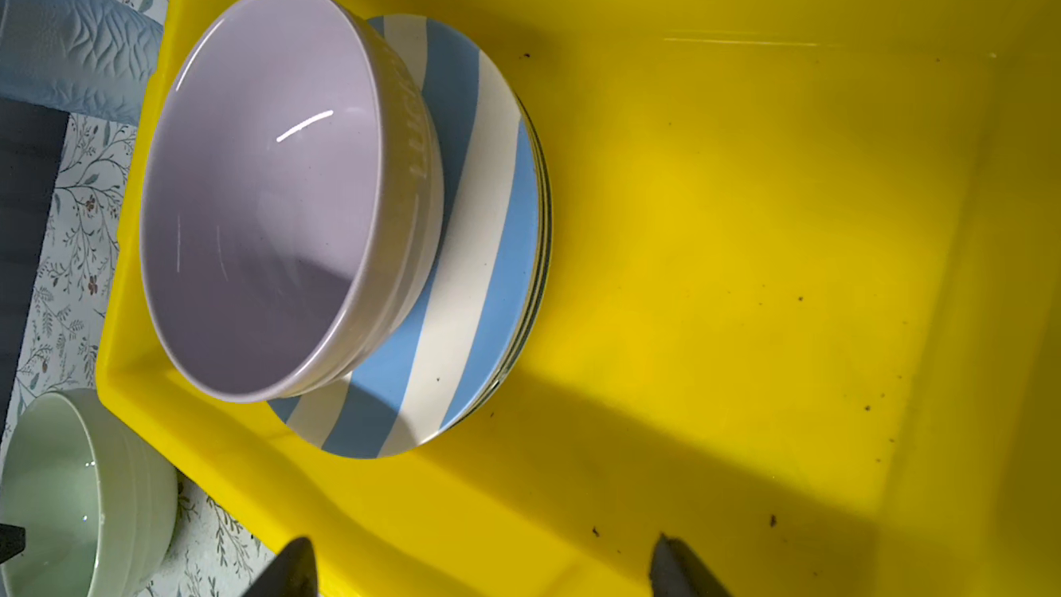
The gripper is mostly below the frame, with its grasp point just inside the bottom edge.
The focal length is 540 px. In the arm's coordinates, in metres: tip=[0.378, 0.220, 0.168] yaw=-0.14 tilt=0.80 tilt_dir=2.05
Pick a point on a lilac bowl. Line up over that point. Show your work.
Lilac bowl: at (289, 223)
Going straight down, the gripper lands at: (668, 443)
Error right in the image ≈ -0.171 m
Error up in the image ≈ 0.098 m
Image right, in the arm's axes = (cos(yaw), sin(yaw)) = (cos(-0.14), sin(-0.14)) = (0.990, -0.140)
Image up, in the arm's axes = (-sin(yaw), cos(yaw)) = (0.140, 0.990)
Move = error right × image right + error up × image up = -0.171 × (0.990, -0.140) + 0.098 × (0.140, 0.990) = (-0.156, 0.121) m
New position = tip + move = (0.378, 0.220) + (-0.156, 0.121) = (0.222, 0.341) m
Length of the move = √((-0.156)² + 0.121²) = 0.197 m
Lined up before the move (within 0.02 m)? 0.197 ≥ 0.02, so no
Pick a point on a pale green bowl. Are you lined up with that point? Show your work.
Pale green bowl: at (119, 519)
Going straight down, the gripper lands at: (668, 443)
Error right in the image ≈ -0.331 m
Error up in the image ≈ -0.060 m
Image right, in the arm's axes = (cos(yaw), sin(yaw)) = (cos(-0.14), sin(-0.14)) = (0.990, -0.140)
Image up, in the arm's axes = (-sin(yaw), cos(yaw)) = (0.140, 0.990)
Move = error right × image right + error up × image up = -0.331 × (0.990, -0.140) + (-0.060) × (0.140, 0.990) = (-0.336, -0.013) m
New position = tip + move = (0.378, 0.220) + (-0.336, -0.013) = (0.042, 0.207) m
Length of the move = √((-0.336)² + (-0.013)²) = 0.336 m
Lined up (within 0.02 m)? 0.336 ≥ 0.02, so no
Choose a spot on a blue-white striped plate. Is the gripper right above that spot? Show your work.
Blue-white striped plate: at (438, 366)
Going straight down, the gripper lands at: (668, 443)
Error right in the image ≈ -0.088 m
Error up in the image ≈ 0.030 m
Image right, in the arm's axes = (cos(yaw), sin(yaw)) = (cos(-0.14), sin(-0.14)) = (0.990, -0.140)
Image up, in the arm's axes = (-sin(yaw), cos(yaw)) = (0.140, 0.990)
Move = error right × image right + error up × image up = -0.088 × (0.990, -0.140) + 0.030 × (0.140, 0.990) = (-0.083, 0.042) m
New position = tip + move = (0.378, 0.220) + (-0.083, 0.042) = (0.295, 0.262) m
Length of the move = √((-0.083)² + 0.042²) = 0.093 m
Lined up (within 0.02 m)? 0.093 ≥ 0.02, so no
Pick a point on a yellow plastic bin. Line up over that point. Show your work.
Yellow plastic bin: at (852, 44)
Going straight down, the gripper lands at: (668, 443)
Error right in the image ≈ 0.077 m
Error up in the image ≈ 0.140 m
Image right, in the arm's axes = (cos(yaw), sin(yaw)) = (cos(-0.14), sin(-0.14)) = (0.990, -0.140)
Image up, in the arm's axes = (-sin(yaw), cos(yaw)) = (0.140, 0.990)
Move = error right × image right + error up × image up = 0.077 × (0.990, -0.140) + 0.140 × (0.140, 0.990) = (0.096, 0.128) m
New position = tip + move = (0.378, 0.220) + (0.096, 0.128) = (0.474, 0.348) m
Length of the move = √(0.096² + 0.128²) = 0.160 m
Lined up before the move (within 0.02 m)? 0.160 ≥ 0.02, so no
